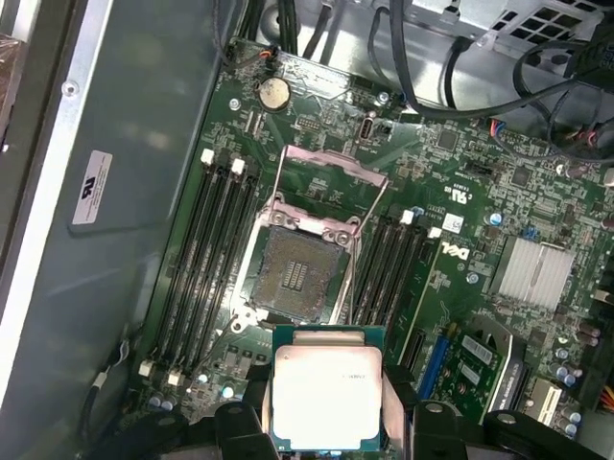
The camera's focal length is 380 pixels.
Question: I want to know how far the cpu at column 325, row 397 is from the camera.
Answer: Approx. 14.4 centimetres

Question: What distance separates the socket at column 298, row 272 from the point at column 606, row 338?
Answer: Approx. 22.8 centimetres

Question: Please tell me the depth of the point at column 582, row 407 as seen from the camera.
Answer: Approx. 28.1 centimetres

Question: Find the real distance, not the image one, between the cpu at column 325, row 397 and the point at column 62, row 258.
Answer: Approx. 11.4 centimetres

Question: Depth of the point at column 606, row 338 from the viewer?
Answer: Approx. 27.1 centimetres

